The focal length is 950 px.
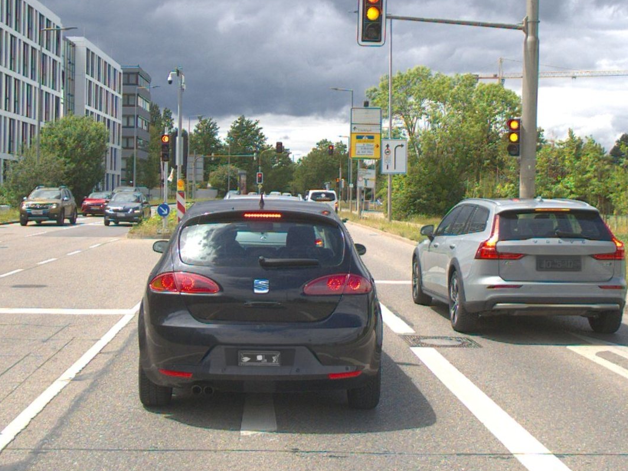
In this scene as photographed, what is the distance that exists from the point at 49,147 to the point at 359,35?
135 feet

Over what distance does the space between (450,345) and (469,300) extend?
85cm

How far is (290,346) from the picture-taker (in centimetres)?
627

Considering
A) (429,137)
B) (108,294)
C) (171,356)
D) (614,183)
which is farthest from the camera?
(429,137)

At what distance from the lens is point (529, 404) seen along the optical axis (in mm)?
7023

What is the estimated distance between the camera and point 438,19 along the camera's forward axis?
73.2ft

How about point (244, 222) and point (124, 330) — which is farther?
point (124, 330)

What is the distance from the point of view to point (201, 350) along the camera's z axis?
6.25m

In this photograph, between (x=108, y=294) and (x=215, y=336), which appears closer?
(x=215, y=336)

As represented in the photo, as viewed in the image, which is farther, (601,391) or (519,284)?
(519,284)

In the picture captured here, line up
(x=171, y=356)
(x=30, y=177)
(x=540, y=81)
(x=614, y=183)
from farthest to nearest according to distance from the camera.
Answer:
1. (x=614, y=183)
2. (x=30, y=177)
3. (x=540, y=81)
4. (x=171, y=356)

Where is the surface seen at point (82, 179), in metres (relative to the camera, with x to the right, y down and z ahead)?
(-14.84, -3.42, 60.52)

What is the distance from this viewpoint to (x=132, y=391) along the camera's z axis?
7.29 m

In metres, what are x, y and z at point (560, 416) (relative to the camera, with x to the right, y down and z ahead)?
(1.69, 1.19, 6.67)

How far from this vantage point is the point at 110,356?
8.91 meters

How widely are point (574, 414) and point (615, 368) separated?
2.03m

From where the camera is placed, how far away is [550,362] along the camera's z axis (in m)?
8.99

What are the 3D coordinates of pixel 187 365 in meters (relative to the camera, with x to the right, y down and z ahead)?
(-0.82, 0.80, 6.22)

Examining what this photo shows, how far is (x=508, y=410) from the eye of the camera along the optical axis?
22.8ft

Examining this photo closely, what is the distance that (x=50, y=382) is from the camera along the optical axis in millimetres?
7628

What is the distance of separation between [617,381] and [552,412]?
4.51 ft

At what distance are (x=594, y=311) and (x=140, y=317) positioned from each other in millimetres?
5342

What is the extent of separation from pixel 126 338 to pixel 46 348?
0.93 metres
